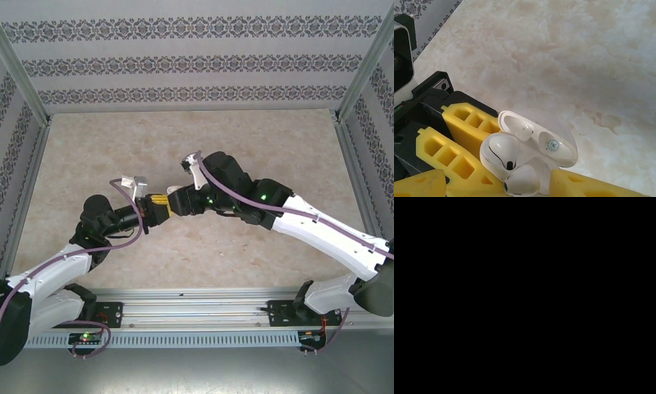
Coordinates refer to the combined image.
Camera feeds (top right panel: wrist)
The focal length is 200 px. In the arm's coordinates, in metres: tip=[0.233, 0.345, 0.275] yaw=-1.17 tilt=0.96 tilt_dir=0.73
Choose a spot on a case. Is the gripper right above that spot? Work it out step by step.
Case: at (557, 150)
Spot straight below the gripper: (504, 180)
Gap right in the image: about 0.026 m
Gap up in the image: about 0.014 m
Image right, in the arm's axes = (cos(yaw), sin(yaw)) = (cos(-1.17), sin(-1.17)) = (0.390, -0.921)
Image up, in the arm's axes = (-sin(yaw), cos(yaw)) = (0.921, 0.390)
Move = gap right * image right + gap up * image up = 0.026 * (0.390, -0.921) + 0.014 * (0.921, 0.390) = (0.023, -0.018) m
Target = tip + move = (0.233, 0.345) + (0.023, -0.018) = (0.256, 0.327) m
Distance to move = sqrt(0.023^2 + (-0.018)^2) = 0.029 m
Lined up (within 0.02 m)? 0.029 >= 0.02, so no
